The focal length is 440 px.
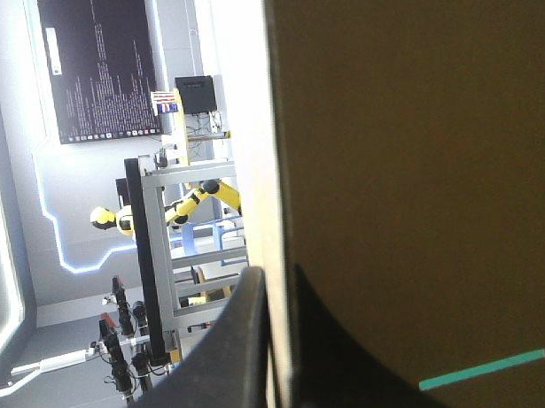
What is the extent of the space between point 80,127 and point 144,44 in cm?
91.7

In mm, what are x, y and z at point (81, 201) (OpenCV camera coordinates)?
(-1723, -26, 3962)

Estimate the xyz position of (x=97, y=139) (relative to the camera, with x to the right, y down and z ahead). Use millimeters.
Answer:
(-1553, -575, 3868)

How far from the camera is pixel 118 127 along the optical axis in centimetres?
387.8

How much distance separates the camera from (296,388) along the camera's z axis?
0.221 ft

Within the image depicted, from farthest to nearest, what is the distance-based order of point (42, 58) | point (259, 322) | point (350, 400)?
point (42, 58)
point (259, 322)
point (350, 400)

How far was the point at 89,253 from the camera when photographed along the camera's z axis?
4084mm

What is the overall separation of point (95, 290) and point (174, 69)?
2192 millimetres

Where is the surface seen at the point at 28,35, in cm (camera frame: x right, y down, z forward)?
(-200.8, -139.2, 357.6)

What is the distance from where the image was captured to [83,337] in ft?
12.696

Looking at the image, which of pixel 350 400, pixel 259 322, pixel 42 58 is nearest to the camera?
pixel 350 400

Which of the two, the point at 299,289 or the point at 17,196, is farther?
the point at 17,196

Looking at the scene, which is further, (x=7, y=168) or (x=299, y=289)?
(x=7, y=168)

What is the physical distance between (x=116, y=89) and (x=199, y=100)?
1049 millimetres

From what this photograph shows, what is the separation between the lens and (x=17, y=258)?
380.6 cm

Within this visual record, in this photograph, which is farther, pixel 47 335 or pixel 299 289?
pixel 47 335

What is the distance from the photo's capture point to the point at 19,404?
304.7cm

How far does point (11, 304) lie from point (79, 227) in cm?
81.1

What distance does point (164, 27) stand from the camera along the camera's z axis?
3.798m

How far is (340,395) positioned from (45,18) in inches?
168.36

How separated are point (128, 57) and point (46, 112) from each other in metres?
0.842

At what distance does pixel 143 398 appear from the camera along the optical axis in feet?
0.212

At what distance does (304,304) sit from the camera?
9.4cm
